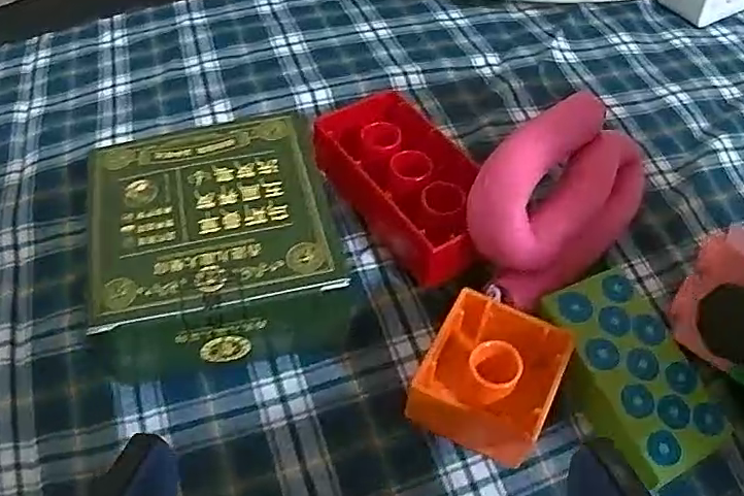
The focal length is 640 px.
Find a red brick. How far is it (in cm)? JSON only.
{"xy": [401, 183], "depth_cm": 18.3}
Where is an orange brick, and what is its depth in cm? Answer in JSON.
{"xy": [489, 371], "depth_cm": 15.2}
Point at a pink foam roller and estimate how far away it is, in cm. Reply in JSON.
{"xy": [552, 204], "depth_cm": 16.9}
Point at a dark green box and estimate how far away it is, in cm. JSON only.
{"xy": [212, 245], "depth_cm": 15.4}
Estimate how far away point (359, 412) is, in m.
0.162
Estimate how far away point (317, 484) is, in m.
0.150
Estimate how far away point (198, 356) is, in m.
0.157
